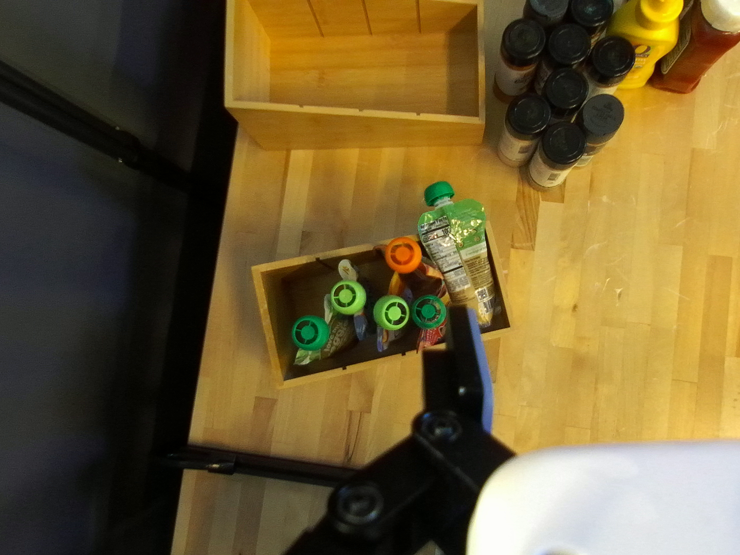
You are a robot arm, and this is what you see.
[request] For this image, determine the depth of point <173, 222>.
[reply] Roughly 0.861 metres.
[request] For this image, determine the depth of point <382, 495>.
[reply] Roughly 0.097 metres.
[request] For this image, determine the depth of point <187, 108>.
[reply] Roughly 0.878 metres.
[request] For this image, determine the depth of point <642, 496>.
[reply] Roughly 0.071 metres.
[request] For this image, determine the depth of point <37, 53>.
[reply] Roughly 0.597 metres.
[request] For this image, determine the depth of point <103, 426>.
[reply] Roughly 0.735 metres.
